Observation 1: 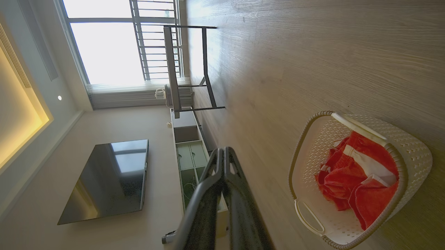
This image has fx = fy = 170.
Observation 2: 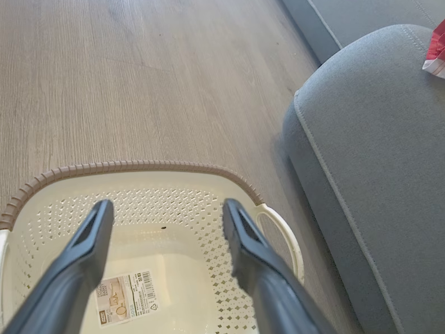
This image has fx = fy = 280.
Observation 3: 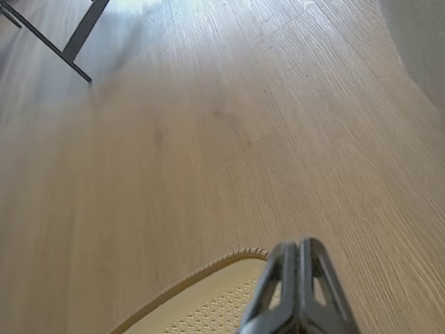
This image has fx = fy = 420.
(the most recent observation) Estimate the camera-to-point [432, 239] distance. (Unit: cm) It's about 49 cm away.
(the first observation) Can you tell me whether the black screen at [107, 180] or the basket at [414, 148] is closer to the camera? Looks like the basket.
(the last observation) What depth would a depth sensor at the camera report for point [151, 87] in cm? 119 cm from the camera.
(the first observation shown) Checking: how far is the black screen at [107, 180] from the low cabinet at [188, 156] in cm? Close to 92 cm.
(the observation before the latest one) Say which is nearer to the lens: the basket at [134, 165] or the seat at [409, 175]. The closer one is the basket.
